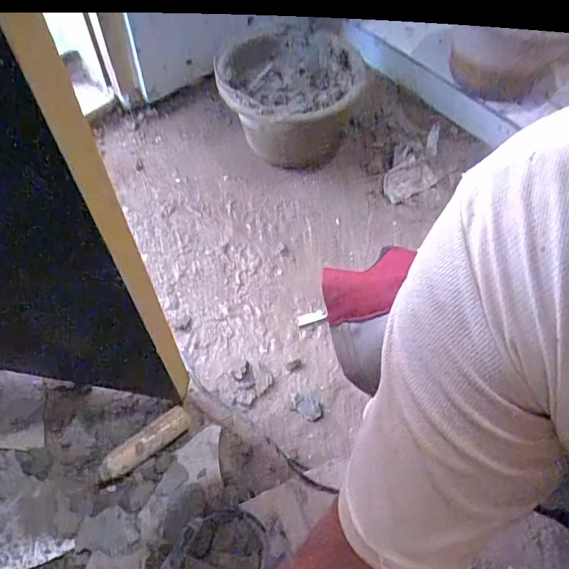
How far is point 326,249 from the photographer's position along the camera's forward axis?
34.15 inches

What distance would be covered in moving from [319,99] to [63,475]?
0.677 meters

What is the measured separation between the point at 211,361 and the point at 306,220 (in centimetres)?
30.1

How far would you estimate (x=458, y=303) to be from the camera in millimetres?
229

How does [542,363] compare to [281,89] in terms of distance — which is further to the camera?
[281,89]

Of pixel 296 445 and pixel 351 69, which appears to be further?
pixel 351 69

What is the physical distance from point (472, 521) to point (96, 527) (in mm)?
512

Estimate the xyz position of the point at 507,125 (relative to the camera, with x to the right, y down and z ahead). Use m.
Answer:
(0.419, -0.299, 0.937)

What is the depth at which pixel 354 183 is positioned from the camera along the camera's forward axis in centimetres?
91.5

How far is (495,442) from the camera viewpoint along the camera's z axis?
0.237m

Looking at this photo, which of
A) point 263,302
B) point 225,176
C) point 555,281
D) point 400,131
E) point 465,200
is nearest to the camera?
point 555,281

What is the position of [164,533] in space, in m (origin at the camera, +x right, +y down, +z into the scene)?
(-0.141, 0.292, 0.585)

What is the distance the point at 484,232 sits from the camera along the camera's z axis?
0.220 meters

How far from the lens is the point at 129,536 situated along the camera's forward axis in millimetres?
581

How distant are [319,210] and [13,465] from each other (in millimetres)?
607

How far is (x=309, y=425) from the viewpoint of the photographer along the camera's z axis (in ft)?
2.301

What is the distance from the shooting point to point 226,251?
0.860 m

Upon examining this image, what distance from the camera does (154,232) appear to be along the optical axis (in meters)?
0.880

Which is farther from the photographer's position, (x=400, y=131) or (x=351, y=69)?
(x=400, y=131)

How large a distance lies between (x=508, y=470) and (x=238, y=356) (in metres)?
0.543

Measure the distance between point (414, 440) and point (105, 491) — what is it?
0.518 meters

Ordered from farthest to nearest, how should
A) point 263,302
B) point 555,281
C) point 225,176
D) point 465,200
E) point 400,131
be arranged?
point 400,131 > point 225,176 > point 263,302 > point 465,200 > point 555,281

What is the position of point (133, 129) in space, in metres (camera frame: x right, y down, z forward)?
(-0.312, -0.320, 1.031)
